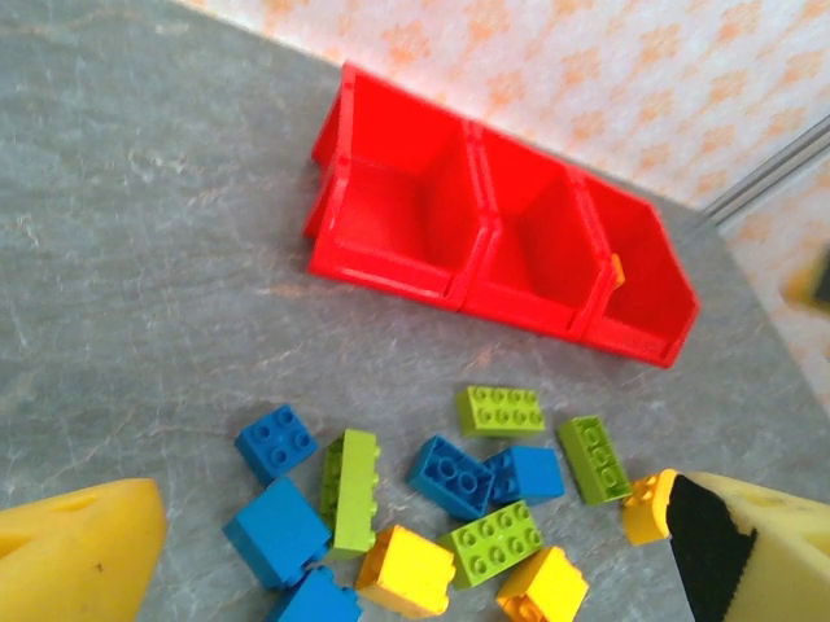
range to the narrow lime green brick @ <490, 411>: 14 inches
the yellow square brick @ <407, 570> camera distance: 10 inches
